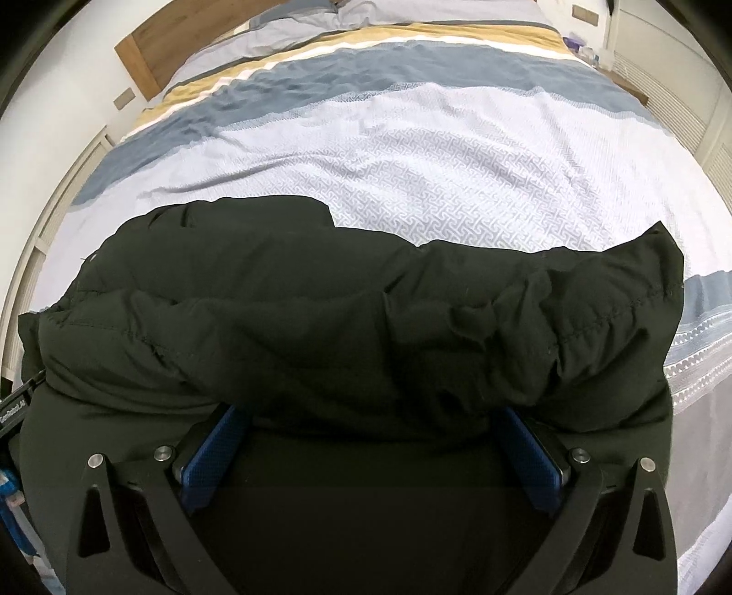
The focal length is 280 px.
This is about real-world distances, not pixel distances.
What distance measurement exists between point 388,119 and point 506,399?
0.935 ft

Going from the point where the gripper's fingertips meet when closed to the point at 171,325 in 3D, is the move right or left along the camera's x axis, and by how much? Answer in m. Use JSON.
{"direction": "left", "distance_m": 0.102}

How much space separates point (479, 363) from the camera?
4.12 inches

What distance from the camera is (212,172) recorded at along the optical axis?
27.8 centimetres

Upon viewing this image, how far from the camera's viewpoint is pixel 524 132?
0.705ft

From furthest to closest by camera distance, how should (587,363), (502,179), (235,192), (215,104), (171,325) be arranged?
(215,104) → (235,192) → (502,179) → (171,325) → (587,363)

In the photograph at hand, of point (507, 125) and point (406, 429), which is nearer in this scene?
point (406, 429)

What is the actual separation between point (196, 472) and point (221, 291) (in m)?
0.090

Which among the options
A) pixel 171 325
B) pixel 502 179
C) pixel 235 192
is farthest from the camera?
pixel 235 192

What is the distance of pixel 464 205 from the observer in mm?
187

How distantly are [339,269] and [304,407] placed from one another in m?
0.064

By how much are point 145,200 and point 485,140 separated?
459 mm

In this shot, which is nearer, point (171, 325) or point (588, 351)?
point (588, 351)

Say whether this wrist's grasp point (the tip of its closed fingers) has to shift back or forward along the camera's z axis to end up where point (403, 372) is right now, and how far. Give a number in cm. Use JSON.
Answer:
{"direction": "back", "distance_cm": 2.1}

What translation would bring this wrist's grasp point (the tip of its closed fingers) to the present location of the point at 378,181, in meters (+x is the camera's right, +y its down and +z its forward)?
(0.004, -0.143, 0.082)

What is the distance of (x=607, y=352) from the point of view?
0.303 feet

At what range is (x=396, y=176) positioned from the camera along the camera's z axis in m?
0.210

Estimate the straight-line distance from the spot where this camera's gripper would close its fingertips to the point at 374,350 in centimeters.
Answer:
2.8

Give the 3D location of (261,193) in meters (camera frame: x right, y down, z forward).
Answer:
(-0.106, -0.113, 0.238)

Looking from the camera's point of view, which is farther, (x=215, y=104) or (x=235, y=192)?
(x=215, y=104)

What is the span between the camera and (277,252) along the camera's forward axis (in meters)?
0.134

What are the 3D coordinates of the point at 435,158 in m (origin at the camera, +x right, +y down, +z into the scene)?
(0.054, -0.132, 0.212)

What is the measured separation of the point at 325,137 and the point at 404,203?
0.144 metres

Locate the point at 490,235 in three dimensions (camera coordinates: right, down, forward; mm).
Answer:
(80, -52, 174)

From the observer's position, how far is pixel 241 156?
0.915 ft

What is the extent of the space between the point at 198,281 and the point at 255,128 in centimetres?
30.7

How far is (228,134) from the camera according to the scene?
0.318 meters
